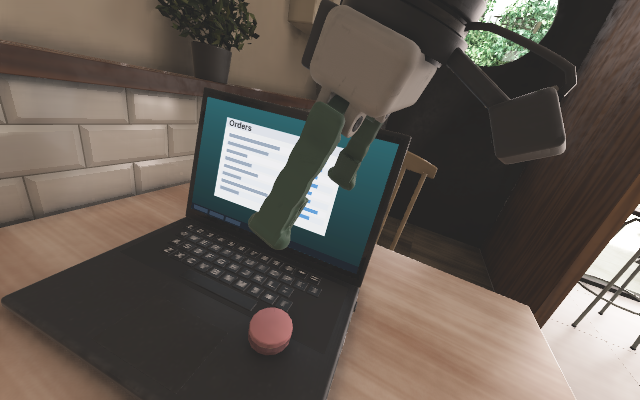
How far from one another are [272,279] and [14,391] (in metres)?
0.23

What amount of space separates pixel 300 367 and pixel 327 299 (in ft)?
0.32

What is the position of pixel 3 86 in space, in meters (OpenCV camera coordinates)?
(-0.412, -0.148, 0.313)

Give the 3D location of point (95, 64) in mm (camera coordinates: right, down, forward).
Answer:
(-351, -212, 376)

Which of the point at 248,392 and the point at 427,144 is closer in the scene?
the point at 248,392

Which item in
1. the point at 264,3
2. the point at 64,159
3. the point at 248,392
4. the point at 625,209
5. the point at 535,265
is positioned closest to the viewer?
the point at 248,392

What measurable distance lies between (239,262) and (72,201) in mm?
329

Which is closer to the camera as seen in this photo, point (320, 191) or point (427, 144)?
point (320, 191)

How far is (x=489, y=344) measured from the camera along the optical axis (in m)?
0.33

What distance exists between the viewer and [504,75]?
6.236 feet

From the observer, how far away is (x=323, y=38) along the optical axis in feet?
0.37

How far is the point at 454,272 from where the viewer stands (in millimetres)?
1872

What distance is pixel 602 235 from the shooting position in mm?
1053

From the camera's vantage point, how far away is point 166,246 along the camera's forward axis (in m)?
0.35

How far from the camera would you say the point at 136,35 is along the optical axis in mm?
549

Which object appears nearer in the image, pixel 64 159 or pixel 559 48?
pixel 64 159

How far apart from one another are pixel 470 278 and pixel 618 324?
3.252 ft

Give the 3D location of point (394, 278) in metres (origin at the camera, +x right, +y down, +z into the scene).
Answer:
(0.129, 0.136, 0.417)

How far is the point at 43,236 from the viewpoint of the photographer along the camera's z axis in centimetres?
34.3

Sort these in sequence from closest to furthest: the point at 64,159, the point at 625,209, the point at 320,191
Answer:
the point at 320,191
the point at 64,159
the point at 625,209

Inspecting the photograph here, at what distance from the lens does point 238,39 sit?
66.6 centimetres

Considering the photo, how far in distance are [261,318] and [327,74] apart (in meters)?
0.23

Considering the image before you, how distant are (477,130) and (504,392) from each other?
228.7cm
